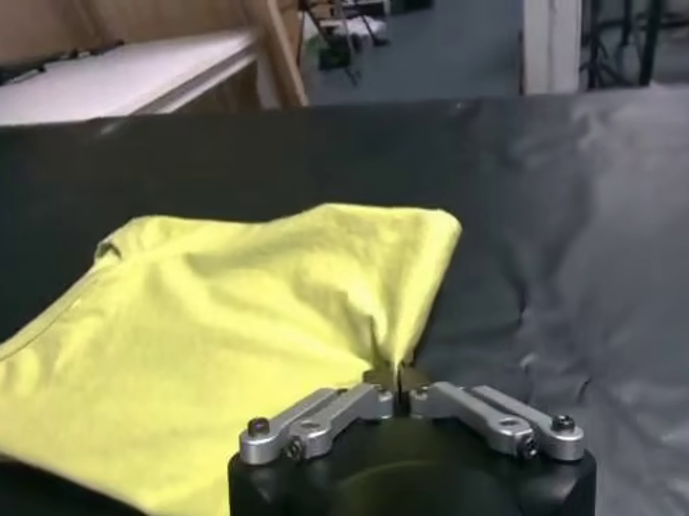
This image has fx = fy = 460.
Is the cloth at 230,337 more distant from the camera than 50 cm?
A: No
B: Yes
A
I want to know how far point 588,439 is from the cloth at 230,337.
A: 34 cm
B: 19 cm
C: 61 cm
D: 10 cm
B
Using depth, how far is point 625,168 from point 524,216?
A: 6 cm
B: 9 cm
B
Distance, point 355,24 to point 122,153?
A: 411 cm
B: 1459 cm
C: 774 cm
A
Does point 122,153 appear deeper in the image than point 355,24?
A: No
B: Yes
A
Checking: how far is point 588,439 from my camera right now?
A: 86 cm
B: 41 cm
C: 9 cm
D: 19 cm
D
